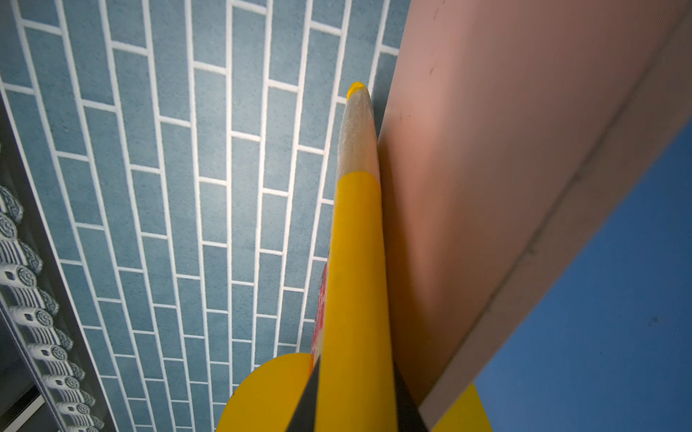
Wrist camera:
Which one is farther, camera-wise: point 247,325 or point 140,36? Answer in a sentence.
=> As for point 247,325 and point 140,36, the farther away is point 247,325.
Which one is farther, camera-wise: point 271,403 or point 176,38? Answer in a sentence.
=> As for point 271,403 and point 176,38, the farther away is point 271,403.
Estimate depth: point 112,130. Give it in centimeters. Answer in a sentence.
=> From the viewpoint of this photo, point 112,130 is 29.7cm away.
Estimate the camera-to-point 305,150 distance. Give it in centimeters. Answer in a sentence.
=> Point 305,150 appears at a camera distance of 32.1cm.
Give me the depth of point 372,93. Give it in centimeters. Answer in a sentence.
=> Relative to the camera, point 372,93 sits at a depth of 30.1cm.
